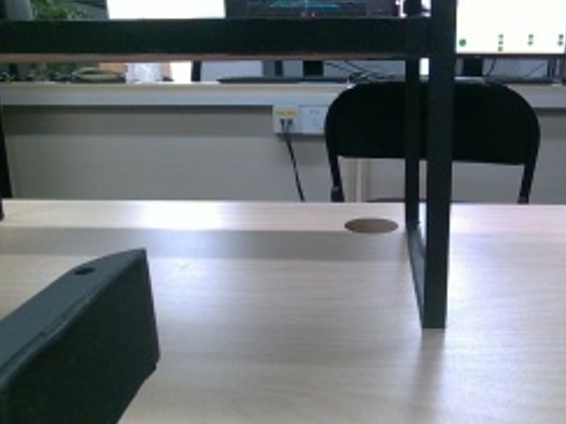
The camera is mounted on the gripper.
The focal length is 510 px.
- What's the distance to point (175,269) from the camera position? [centimeters]
- 37.1 cm
- Which one is more in the foreground, point (539,320) or point (446,380)?
- Point (446,380)
- Point (320,248) is how far from the camera? [centimeters]
- 40.2 cm
- Which of point (203,64) or point (301,378) is the shorter distance from the camera?
- Point (301,378)
- how far away is point (301,220) from point (446,380)
[centimeters]
- 27.5 cm
